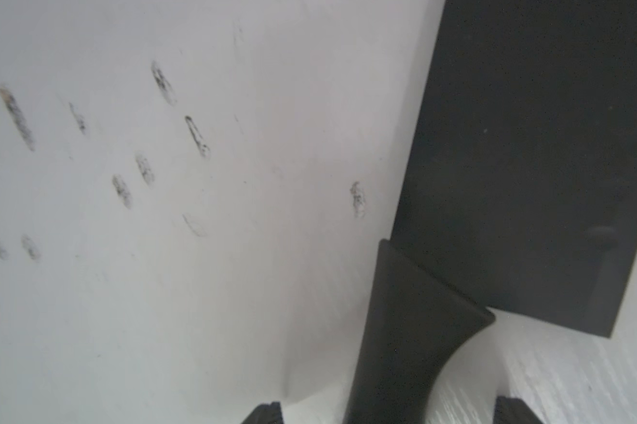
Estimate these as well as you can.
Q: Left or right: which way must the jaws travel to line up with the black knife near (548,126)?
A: Right.
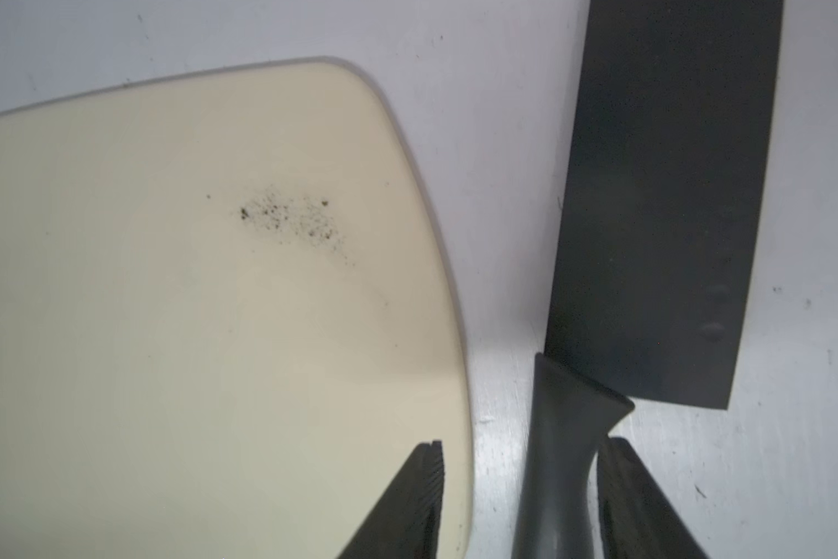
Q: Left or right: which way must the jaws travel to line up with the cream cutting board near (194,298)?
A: Left.
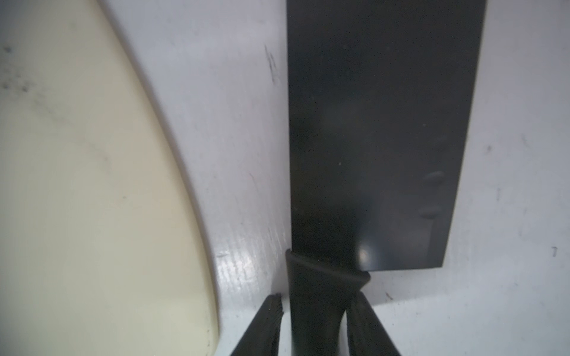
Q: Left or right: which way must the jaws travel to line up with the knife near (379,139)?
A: Right.
